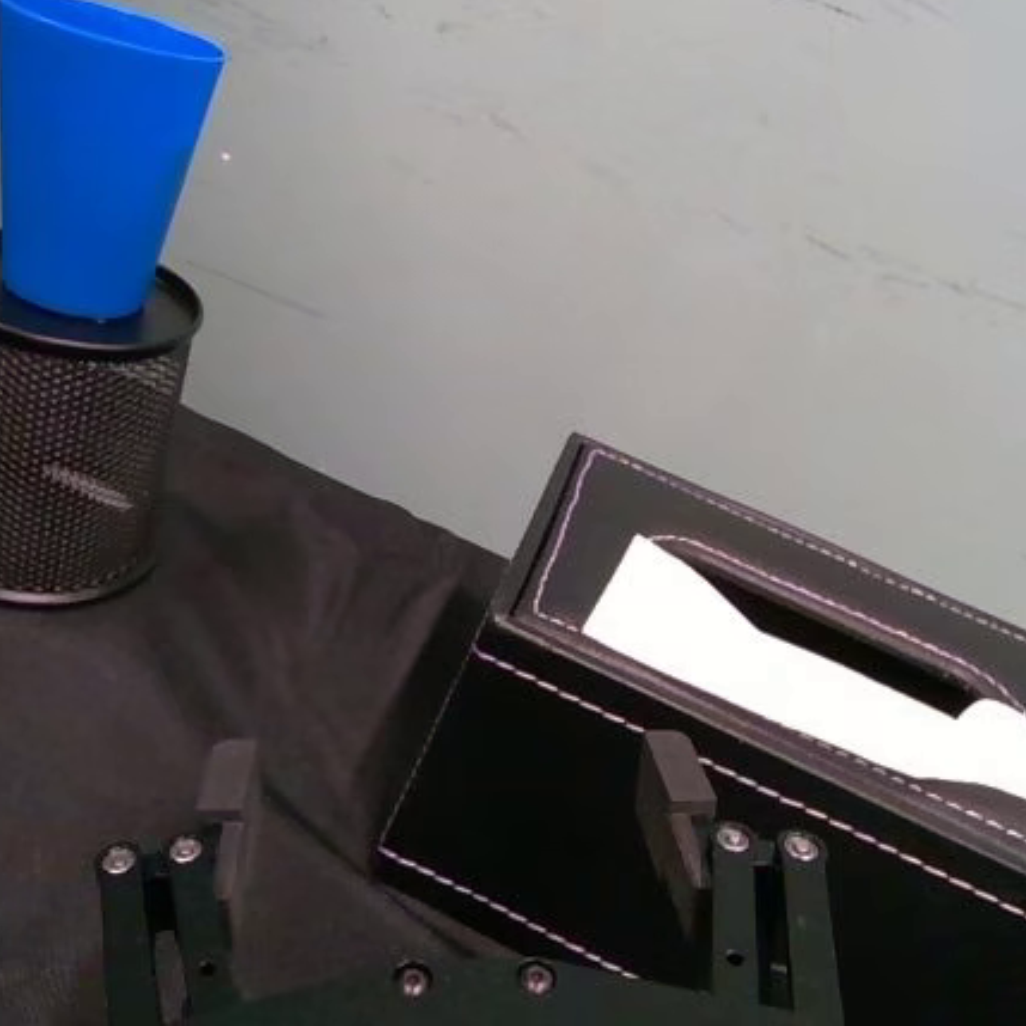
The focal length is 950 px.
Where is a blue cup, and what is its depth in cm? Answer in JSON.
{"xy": [106, 87], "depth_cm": 24.4}
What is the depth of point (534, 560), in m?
0.247
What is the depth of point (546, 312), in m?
0.684
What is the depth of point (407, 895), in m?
0.262
